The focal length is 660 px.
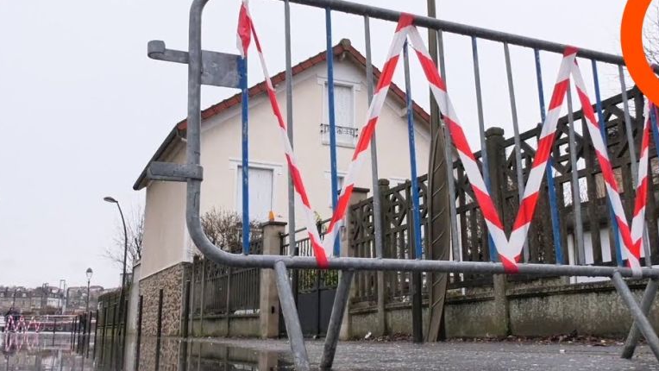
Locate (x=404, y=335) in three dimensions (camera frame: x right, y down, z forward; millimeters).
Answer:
(965, 1914, 8444)

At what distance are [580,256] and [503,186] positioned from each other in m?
2.94

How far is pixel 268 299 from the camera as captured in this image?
13.0 m

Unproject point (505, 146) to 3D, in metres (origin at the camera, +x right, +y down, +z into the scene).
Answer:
(1.85, -0.41, 6.96)

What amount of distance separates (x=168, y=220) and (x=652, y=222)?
18.9m

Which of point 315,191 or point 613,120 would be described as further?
point 315,191

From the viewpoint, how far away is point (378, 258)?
2.74 m

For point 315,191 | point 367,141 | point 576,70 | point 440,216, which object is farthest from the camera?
point 315,191

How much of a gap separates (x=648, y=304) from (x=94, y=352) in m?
5.96

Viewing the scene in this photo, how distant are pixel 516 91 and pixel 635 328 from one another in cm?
137

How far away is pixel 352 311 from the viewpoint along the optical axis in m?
10.2

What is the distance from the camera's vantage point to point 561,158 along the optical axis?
5.88 meters

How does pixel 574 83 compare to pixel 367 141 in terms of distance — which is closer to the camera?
pixel 367 141

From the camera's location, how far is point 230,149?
2012cm

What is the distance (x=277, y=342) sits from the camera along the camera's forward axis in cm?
889

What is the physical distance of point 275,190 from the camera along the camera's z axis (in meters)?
20.3

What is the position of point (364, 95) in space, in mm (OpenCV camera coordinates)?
(1141, -2950, 21570)

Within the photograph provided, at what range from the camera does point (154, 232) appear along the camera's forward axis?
24888mm

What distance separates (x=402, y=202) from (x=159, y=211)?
17.4 meters

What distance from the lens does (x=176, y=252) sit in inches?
814

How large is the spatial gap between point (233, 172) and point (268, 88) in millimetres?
17494

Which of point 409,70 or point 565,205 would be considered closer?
point 409,70

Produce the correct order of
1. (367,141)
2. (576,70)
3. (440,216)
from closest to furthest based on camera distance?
(367,141), (576,70), (440,216)
